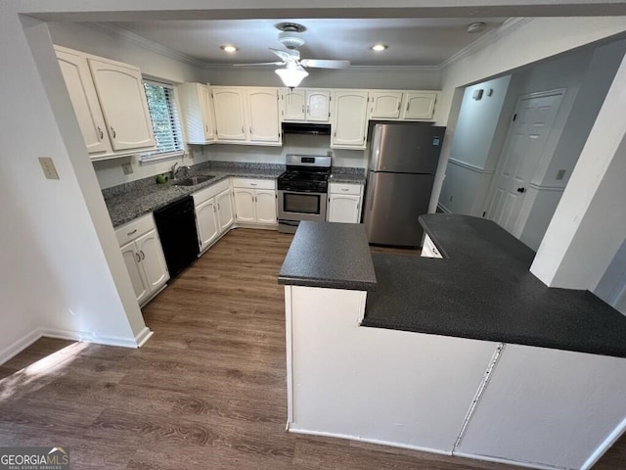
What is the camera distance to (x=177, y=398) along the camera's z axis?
5.15 feet

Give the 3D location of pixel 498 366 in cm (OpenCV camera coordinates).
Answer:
(79, 56, 105)

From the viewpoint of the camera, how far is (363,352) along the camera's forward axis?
1123 mm

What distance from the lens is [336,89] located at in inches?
132

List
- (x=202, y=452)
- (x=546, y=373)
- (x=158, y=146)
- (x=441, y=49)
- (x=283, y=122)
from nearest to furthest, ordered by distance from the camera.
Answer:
(x=546, y=373) → (x=202, y=452) → (x=441, y=49) → (x=158, y=146) → (x=283, y=122)

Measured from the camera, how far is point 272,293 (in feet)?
8.37

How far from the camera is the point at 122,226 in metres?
1.92

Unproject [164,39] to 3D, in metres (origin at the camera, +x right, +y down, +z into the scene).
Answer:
(-1.52, -2.00, 2.53)

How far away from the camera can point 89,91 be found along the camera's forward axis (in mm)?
1857

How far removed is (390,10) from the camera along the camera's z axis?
2.97 feet

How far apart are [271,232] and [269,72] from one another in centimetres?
237

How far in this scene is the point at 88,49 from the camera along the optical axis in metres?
2.11

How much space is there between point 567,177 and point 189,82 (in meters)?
4.69

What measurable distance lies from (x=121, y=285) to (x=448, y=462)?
7.44 feet

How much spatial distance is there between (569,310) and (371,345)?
0.87m

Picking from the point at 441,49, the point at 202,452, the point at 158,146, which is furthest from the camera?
the point at 158,146

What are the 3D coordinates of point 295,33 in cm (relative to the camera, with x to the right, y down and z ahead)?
(-15, -177, 218)

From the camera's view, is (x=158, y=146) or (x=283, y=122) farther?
(x=283, y=122)

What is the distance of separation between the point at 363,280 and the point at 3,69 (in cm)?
197

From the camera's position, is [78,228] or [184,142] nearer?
[78,228]

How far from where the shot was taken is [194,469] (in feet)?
4.10

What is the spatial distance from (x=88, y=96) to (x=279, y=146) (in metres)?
2.36

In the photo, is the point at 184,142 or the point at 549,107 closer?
the point at 549,107
